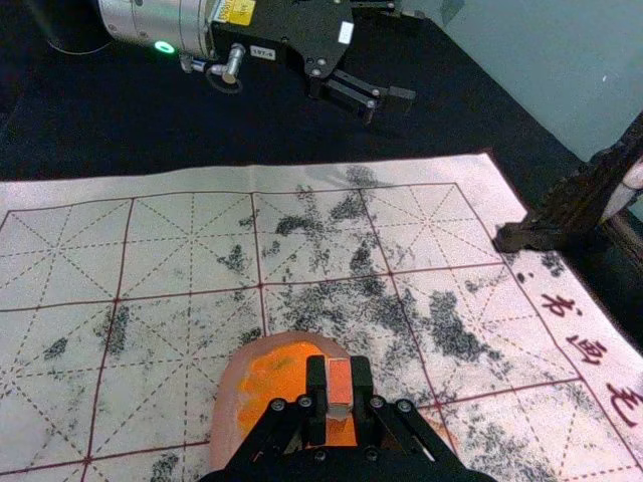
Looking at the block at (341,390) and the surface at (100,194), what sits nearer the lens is the block at (341,390).
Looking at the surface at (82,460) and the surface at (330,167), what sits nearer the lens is the surface at (82,460).
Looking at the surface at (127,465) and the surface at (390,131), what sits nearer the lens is the surface at (127,465).
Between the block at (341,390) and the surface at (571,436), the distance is 169 millimeters.
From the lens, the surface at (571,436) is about 229 millimeters away.
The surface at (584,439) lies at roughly 228 millimeters from the camera.
